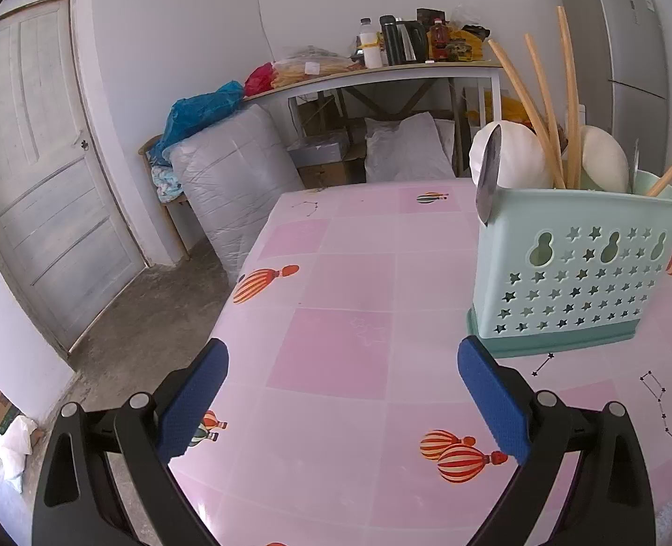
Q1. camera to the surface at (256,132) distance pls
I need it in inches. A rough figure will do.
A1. Maybe 37 in.

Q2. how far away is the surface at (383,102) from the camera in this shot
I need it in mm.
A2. It's 1738 mm away.

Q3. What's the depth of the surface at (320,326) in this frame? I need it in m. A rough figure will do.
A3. The camera is 0.27 m from the surface at (320,326).

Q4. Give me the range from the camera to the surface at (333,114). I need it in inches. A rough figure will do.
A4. Maybe 74 in.

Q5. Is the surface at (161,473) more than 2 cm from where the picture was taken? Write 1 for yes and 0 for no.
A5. 1

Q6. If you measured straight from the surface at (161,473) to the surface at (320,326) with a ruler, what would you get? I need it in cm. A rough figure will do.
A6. About 23 cm.

